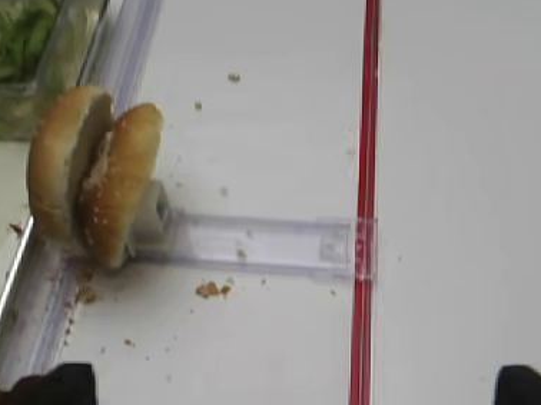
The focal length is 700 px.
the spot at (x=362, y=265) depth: 39.5 centimetres
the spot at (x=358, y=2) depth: 53.0 centimetres
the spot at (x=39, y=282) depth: 39.5 centimetres
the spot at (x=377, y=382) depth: 35.4 centimetres
